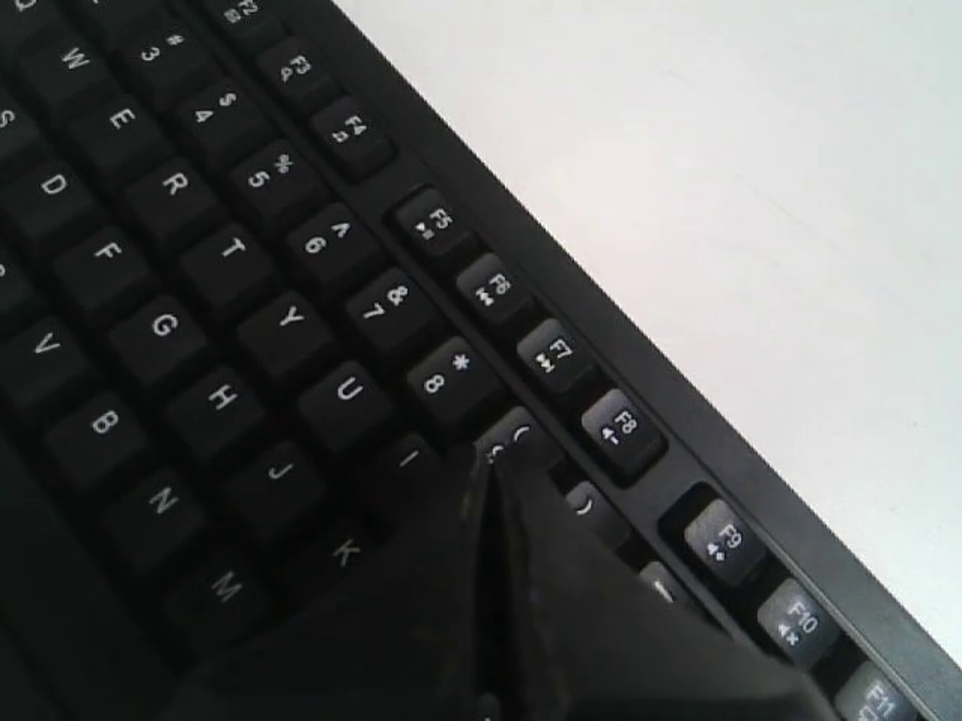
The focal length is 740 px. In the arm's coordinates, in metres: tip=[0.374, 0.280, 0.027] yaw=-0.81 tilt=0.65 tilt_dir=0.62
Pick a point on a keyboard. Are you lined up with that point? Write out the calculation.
Keyboard: at (275, 293)
Going straight down, the gripper lands at: (474, 539)
Offset right in the image ~ -0.041 m
Offset up in the image ~ 0.049 m
Image right, in the arm's axes = (cos(yaw), sin(yaw)) = (cos(-0.81), sin(-0.81)) = (0.689, -0.724)
Image up, in the arm's axes = (-sin(yaw), cos(yaw)) = (0.724, 0.689)
Move = offset right * image right + offset up * image up = -0.041 * (0.689, -0.724) + 0.049 * (0.724, 0.689) = (0.007, 0.063) m
Target = tip + move = (0.374, 0.280) + (0.007, 0.063) = (0.381, 0.343) m
Distance to move = sqrt(0.007**2 + 0.063**2) = 0.063 m
Lined up (within 0.02 m)? 0.063 >= 0.02, so no
